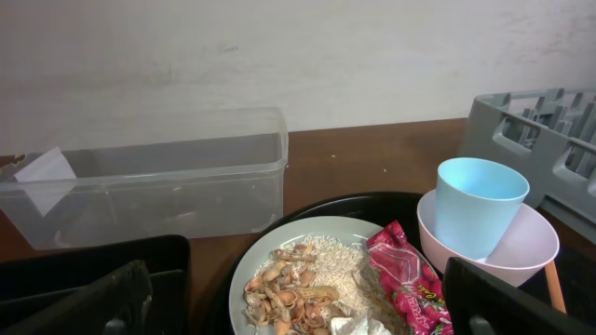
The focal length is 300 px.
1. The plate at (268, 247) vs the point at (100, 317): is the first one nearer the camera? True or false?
false
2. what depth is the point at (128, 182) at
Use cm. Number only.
30.6
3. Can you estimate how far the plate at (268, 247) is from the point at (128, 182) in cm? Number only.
15.7
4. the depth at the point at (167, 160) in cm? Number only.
49.0
